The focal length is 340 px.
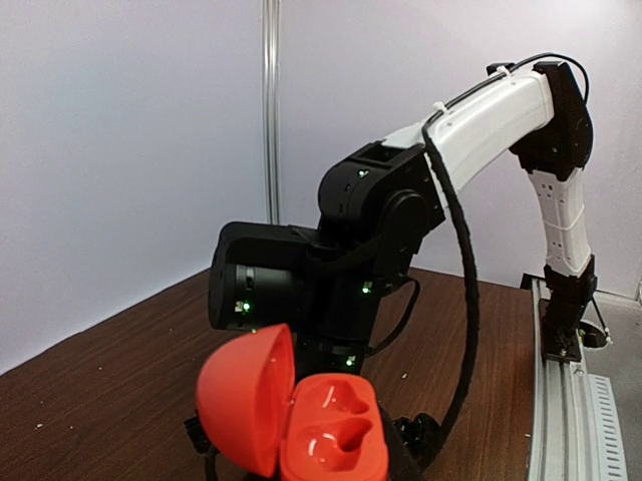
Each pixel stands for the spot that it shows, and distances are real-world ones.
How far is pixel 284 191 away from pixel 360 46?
0.465 meters

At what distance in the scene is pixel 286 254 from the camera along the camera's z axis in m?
0.207

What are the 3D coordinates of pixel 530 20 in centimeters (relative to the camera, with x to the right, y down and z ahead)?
(42.3, -48.6, 51.0)

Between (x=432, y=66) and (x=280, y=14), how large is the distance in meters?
0.474

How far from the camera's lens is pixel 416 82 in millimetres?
690

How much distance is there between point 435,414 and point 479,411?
0.188 ft

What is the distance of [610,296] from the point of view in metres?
0.578

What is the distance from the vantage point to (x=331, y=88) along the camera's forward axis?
799 millimetres

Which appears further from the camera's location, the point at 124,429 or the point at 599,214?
the point at 599,214

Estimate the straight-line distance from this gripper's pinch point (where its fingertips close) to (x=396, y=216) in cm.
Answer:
13.5

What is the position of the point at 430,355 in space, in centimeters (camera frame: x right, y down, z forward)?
(15.0, 15.6, 47.1)

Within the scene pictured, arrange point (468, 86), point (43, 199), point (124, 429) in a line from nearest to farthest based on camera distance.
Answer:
point (124, 429) → point (43, 199) → point (468, 86)

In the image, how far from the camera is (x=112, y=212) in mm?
559

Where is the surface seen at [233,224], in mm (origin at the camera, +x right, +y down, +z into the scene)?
(-63, -17, 214)

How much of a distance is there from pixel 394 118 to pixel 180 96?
495 millimetres

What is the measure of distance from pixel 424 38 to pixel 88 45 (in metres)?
0.699

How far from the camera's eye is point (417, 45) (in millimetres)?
656

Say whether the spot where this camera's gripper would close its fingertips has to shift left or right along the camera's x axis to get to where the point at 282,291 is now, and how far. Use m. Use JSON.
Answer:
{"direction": "left", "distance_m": 0.030}

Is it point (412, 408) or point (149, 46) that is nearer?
point (412, 408)

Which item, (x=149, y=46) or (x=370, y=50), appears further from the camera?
(x=370, y=50)

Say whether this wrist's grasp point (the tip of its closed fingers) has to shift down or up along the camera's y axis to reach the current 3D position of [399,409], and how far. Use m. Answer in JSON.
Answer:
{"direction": "down", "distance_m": 0.141}

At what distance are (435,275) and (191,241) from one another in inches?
22.42

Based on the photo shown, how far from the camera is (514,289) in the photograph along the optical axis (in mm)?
652

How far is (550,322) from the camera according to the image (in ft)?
1.598

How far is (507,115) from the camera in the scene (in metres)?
0.239

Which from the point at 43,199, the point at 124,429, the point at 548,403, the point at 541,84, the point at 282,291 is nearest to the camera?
the point at 282,291

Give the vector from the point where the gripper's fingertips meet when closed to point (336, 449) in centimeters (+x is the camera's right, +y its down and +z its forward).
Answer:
(0.0, -1.2, -3.2)
